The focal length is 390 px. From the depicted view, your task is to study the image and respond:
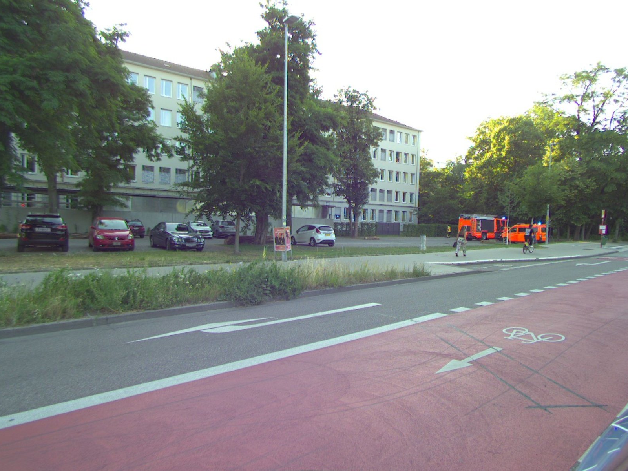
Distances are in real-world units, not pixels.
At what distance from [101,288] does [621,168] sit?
185 feet

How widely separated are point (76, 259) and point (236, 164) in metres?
8.05

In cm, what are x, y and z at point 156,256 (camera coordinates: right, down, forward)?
(-588, 76, 1447)

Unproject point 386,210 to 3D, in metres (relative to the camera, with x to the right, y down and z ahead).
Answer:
(11.92, -4.01, 64.01)

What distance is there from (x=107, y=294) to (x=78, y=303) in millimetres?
487

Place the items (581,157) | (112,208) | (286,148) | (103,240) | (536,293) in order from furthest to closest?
(581,157) → (112,208) → (103,240) → (286,148) → (536,293)

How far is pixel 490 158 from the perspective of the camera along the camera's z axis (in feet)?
197

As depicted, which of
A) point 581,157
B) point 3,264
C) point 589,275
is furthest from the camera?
point 581,157

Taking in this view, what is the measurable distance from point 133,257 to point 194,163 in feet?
15.2

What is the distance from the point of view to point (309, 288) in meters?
9.24

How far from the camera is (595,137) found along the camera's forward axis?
1840 inches

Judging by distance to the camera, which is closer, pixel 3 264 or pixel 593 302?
pixel 593 302

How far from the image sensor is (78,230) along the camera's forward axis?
31565 millimetres

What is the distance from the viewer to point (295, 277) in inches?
357

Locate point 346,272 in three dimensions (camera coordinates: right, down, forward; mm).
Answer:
(881, 964, 10464)

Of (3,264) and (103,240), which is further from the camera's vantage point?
(103,240)

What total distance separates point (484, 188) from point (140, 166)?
173 ft

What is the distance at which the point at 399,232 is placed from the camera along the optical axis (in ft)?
175

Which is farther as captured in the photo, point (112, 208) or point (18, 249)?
point (112, 208)

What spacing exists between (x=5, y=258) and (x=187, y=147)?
7.30 m

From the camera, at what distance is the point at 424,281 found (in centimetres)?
1149

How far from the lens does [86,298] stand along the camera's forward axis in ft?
22.4

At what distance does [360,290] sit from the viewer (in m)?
9.81
